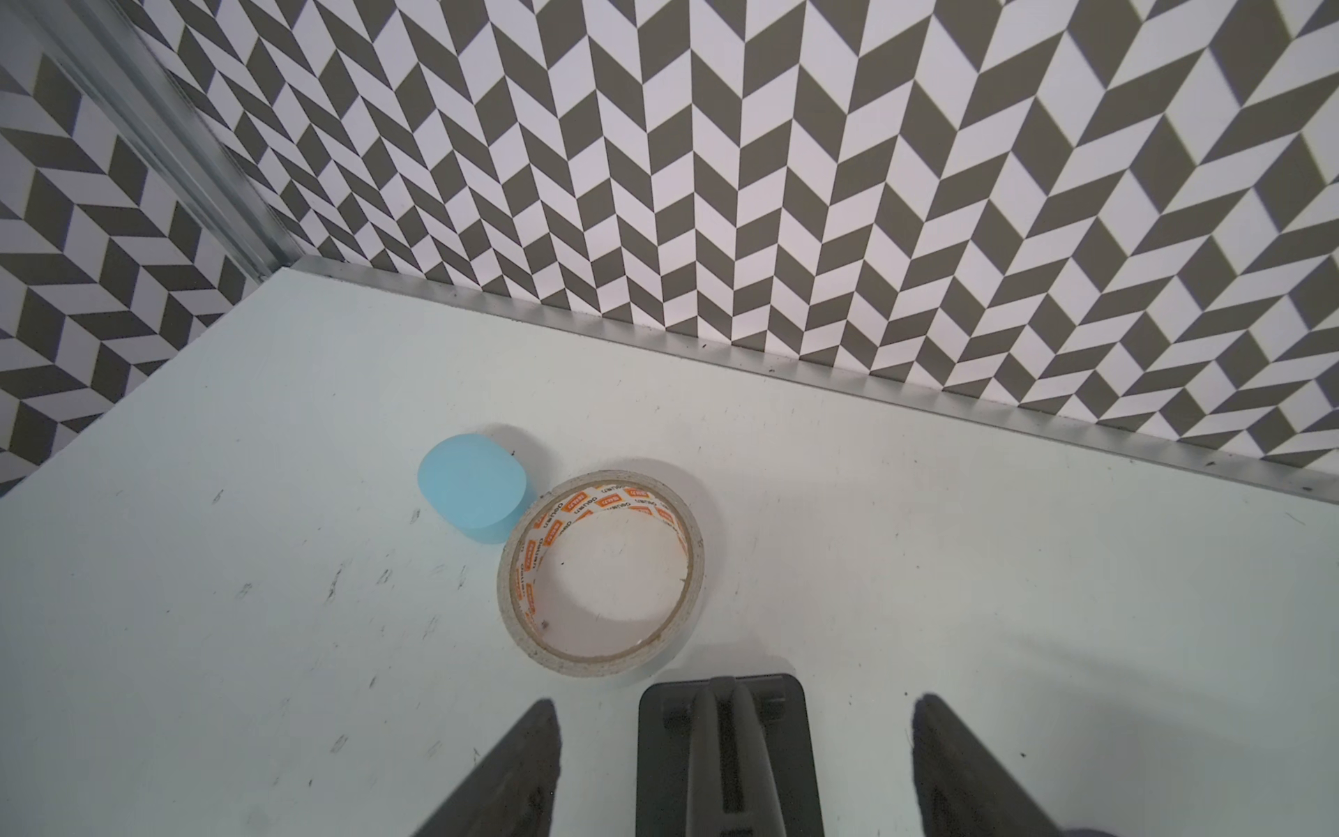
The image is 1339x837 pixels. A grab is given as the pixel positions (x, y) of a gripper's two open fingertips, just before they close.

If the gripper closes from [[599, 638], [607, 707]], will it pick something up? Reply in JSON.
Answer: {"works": true}

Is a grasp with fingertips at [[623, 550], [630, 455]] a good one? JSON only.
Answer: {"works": true}

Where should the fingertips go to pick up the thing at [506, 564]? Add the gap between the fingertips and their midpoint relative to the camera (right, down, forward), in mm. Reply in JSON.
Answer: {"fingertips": [[492, 640], [559, 603]], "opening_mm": 32, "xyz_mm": [-90, 72, 216]}

